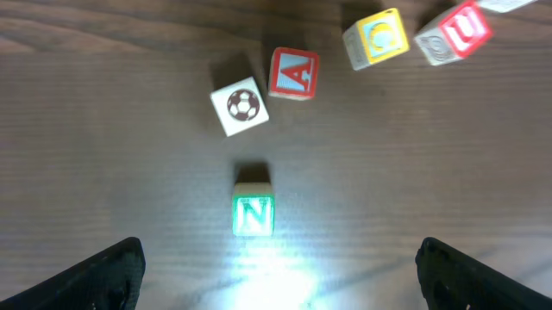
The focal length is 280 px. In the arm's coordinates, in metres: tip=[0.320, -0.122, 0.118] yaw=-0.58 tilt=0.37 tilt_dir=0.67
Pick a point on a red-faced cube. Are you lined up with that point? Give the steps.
Red-faced cube: pixel (296, 64)
Where the gripper would land: (258, 183)
Gap right in the image ≈ 0.024 m
Gap up in the image ≈ 0.084 m
Image right, in the arm's axes = (cos(yaw), sin(yaw)) = (cos(-0.58), sin(-0.58)) = (0.836, -0.548)
Image up, in the arm's axes = (-sin(yaw), cos(yaw)) = (0.548, 0.836)
Move = gap right × image right + gap up × image up = 0.024 × (0.836, -0.548) + 0.084 × (0.548, 0.836) = (0.066, 0.057) m
Goal = tip + move = (0.320, -0.122) + (0.066, 0.057) = (0.386, -0.065) m
Length of the move = √(0.066² + 0.057²) = 0.087 m
Lined up (within 0.02 m)? 0.087 ≥ 0.02, so no
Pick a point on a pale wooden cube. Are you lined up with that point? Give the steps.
Pale wooden cube: pixel (236, 99)
Where the gripper would land: (258, 183)
Gap right in the image ≈ -0.015 m
Gap up in the image ≈ 0.061 m
Image right, in the arm's axes = (cos(yaw), sin(yaw)) = (cos(-0.58), sin(-0.58)) = (0.836, -0.548)
Image up, in the arm's axes = (-sin(yaw), cos(yaw)) = (0.548, 0.836)
Move = gap right × image right + gap up × image up = -0.015 × (0.836, -0.548) + 0.061 × (0.548, 0.836) = (0.021, 0.059) m
Goal = tip + move = (0.320, -0.122) + (0.021, 0.059) = (0.341, -0.063) m
Length of the move = √(0.021² + 0.059²) = 0.063 m
Lined up (within 0.02 m)? 0.063 ≥ 0.02, so no
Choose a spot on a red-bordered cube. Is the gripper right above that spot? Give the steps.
Red-bordered cube: pixel (467, 30)
Where the gripper would land: (258, 183)
Gap right in the image ≈ 0.142 m
Gap up in the image ≈ 0.111 m
Image right, in the arm's axes = (cos(yaw), sin(yaw)) = (cos(-0.58), sin(-0.58)) = (0.836, -0.548)
Image up, in the arm's axes = (-sin(yaw), cos(yaw)) = (0.548, 0.836)
Move = gap right × image right + gap up × image up = 0.142 × (0.836, -0.548) + 0.111 × (0.548, 0.836) = (0.180, 0.015) m
Goal = tip + move = (0.320, -0.122) + (0.180, 0.015) = (0.500, -0.107) m
Length of the move = √(0.180² + 0.015²) = 0.181 m
Lined up (within 0.02 m)? 0.181 ≥ 0.02, so no
